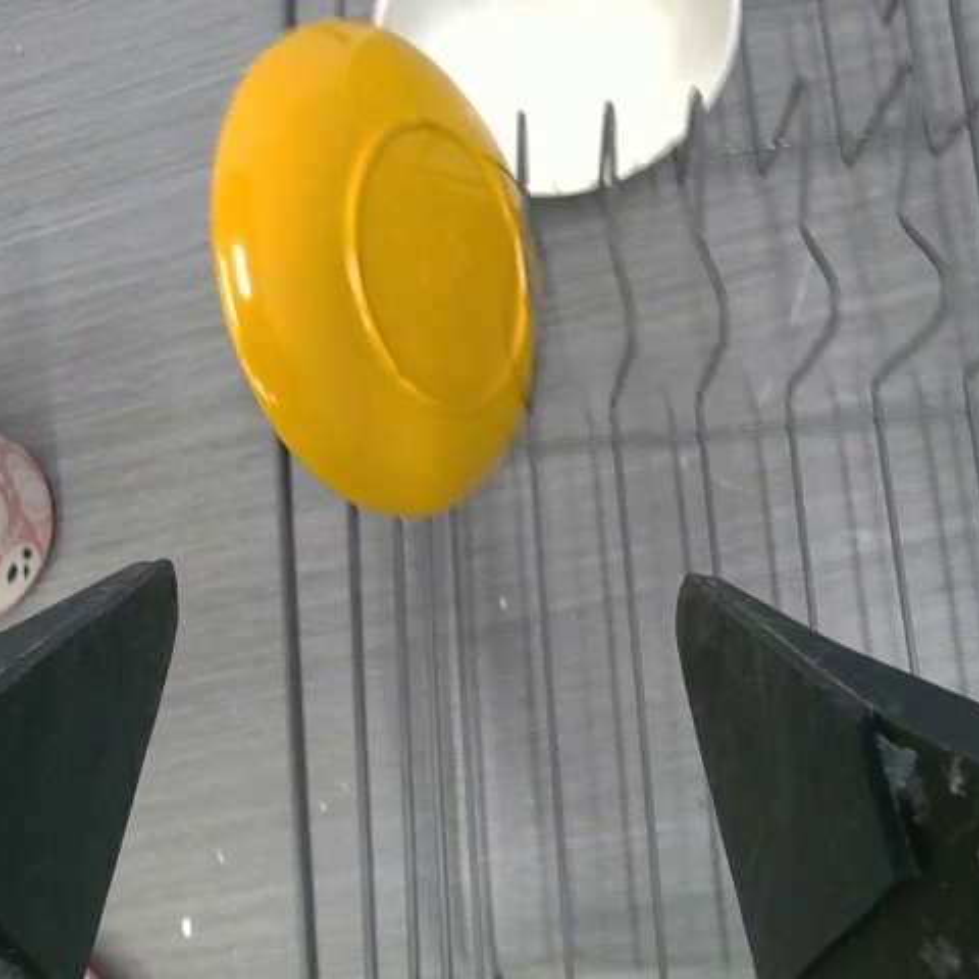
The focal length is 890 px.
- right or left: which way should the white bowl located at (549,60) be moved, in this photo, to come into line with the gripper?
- left
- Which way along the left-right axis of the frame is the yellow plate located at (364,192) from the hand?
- left
